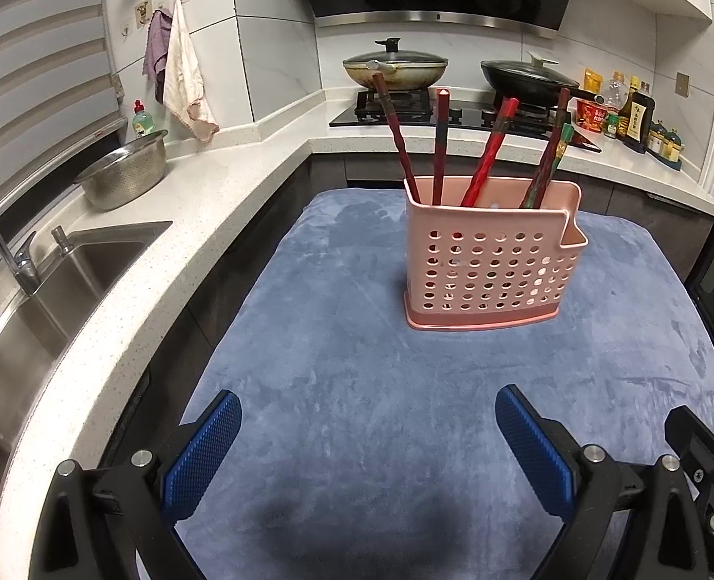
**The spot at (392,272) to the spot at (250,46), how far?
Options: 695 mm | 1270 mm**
695 mm

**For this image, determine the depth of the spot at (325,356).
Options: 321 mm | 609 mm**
321 mm

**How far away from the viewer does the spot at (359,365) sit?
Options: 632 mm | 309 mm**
309 mm

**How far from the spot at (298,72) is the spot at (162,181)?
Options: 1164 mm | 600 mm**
600 mm

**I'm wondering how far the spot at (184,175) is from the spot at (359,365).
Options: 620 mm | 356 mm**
620 mm

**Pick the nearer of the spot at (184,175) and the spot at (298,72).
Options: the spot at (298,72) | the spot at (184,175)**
the spot at (184,175)

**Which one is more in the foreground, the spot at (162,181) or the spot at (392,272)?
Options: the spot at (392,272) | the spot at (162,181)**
the spot at (392,272)

